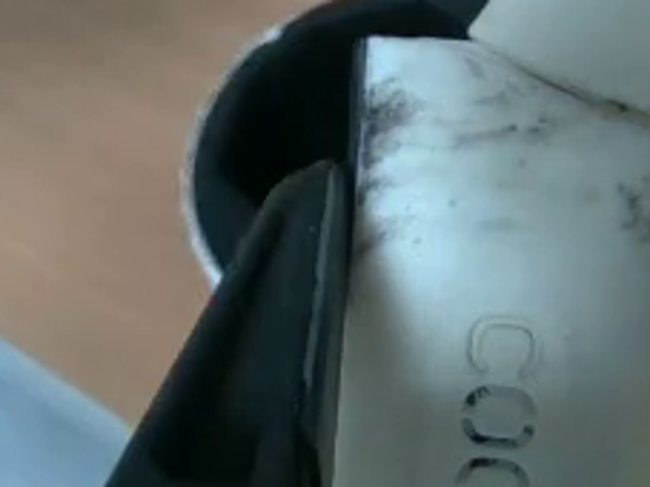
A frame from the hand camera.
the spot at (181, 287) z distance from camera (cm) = 50
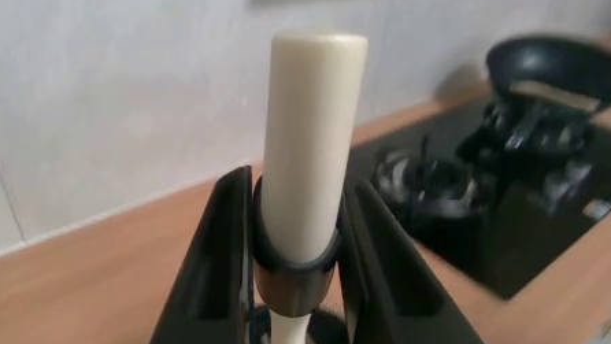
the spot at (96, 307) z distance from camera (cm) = 52
